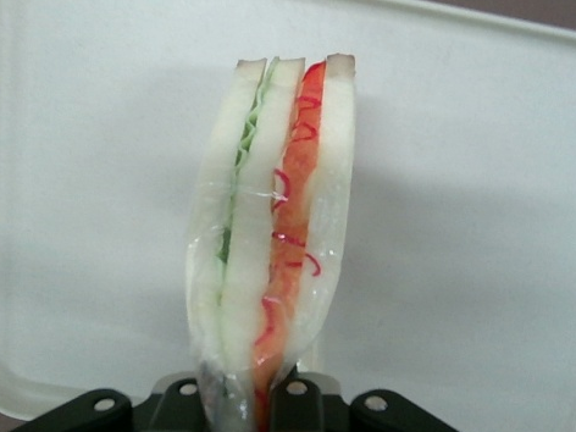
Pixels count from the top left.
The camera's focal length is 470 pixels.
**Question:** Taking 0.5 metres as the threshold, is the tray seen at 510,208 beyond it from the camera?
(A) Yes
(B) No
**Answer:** (B) No

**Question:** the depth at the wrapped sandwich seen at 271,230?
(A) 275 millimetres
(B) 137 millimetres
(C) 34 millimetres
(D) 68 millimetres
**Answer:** (B) 137 millimetres

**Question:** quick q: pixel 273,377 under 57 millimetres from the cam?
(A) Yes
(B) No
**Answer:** (B) No

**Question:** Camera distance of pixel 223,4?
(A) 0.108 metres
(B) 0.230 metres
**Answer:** (B) 0.230 metres

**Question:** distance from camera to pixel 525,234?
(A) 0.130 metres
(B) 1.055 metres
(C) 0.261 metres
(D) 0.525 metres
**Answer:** (C) 0.261 metres

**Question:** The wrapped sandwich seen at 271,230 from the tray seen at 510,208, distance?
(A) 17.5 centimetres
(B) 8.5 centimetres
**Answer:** (A) 17.5 centimetres

